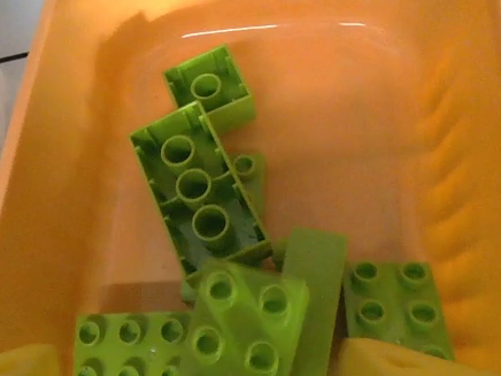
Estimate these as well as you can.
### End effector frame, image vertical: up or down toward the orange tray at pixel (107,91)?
Up

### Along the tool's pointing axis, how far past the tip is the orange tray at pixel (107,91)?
About 15.0 centimetres

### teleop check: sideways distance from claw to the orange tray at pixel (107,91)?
Left by 4.1 centimetres

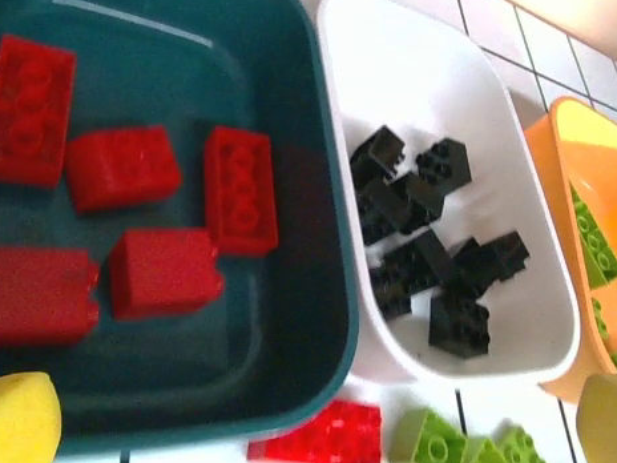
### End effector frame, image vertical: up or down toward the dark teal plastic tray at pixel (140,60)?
Up

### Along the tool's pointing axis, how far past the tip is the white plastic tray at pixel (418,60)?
About 32.9 centimetres

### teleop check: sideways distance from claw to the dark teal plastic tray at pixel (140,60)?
Left by 9.8 centimetres

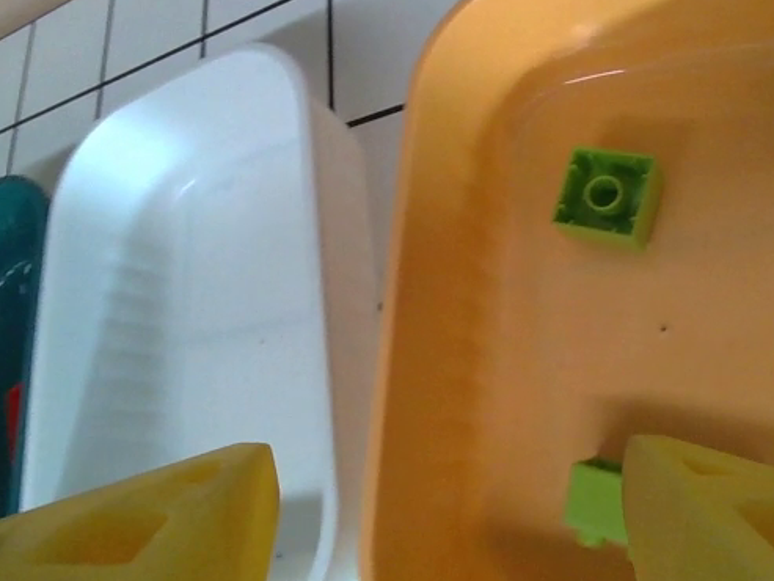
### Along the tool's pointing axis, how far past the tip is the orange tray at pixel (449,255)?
About 14.4 centimetres

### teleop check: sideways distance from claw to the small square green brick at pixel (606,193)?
Right by 6.2 centimetres

